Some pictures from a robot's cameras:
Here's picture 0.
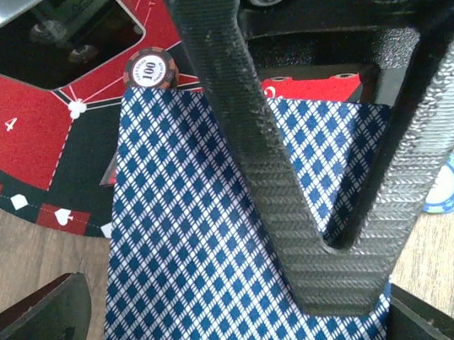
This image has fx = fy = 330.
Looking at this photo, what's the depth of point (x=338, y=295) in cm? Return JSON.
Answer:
{"answer_cm": 6.7}
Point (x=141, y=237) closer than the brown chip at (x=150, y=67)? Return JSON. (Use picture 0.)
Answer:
{"answer": true}
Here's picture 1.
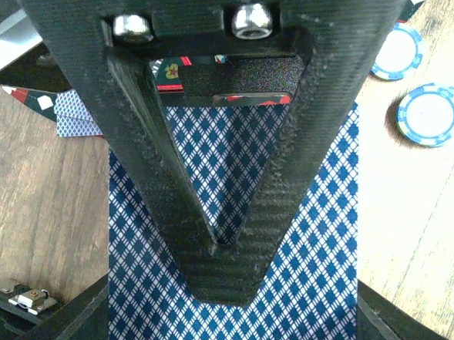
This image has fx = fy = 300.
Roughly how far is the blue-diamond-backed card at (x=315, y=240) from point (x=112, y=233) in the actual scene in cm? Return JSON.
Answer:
{"answer_cm": 4.7}
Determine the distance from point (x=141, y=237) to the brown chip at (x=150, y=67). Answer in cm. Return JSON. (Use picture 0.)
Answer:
{"answer_cm": 19.8}
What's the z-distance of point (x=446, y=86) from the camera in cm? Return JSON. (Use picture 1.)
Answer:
{"answer_cm": 20.0}
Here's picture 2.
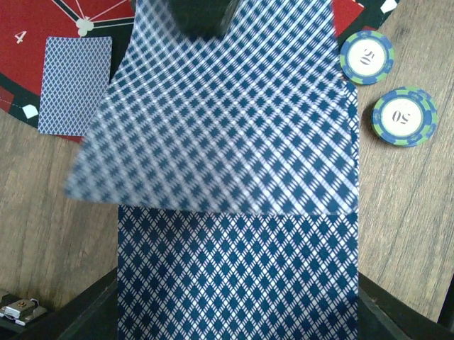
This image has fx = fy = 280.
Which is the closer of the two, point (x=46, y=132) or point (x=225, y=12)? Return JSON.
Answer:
{"answer": "point (x=225, y=12)"}
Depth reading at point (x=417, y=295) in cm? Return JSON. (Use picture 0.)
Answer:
{"answer_cm": 21.0}
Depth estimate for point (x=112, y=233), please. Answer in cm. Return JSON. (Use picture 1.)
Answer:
{"answer_cm": 7.1}
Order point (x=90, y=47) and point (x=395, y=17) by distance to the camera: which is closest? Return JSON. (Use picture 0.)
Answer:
{"answer": "point (x=395, y=17)"}
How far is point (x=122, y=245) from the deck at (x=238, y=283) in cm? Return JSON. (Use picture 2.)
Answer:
{"answer_cm": 3.1}
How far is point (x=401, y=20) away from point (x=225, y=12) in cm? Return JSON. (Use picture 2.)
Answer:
{"answer_cm": 19.7}
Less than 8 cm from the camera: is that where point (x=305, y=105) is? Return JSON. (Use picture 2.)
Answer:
{"answer": true}
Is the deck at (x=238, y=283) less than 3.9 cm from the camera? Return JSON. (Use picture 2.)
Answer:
{"answer": false}
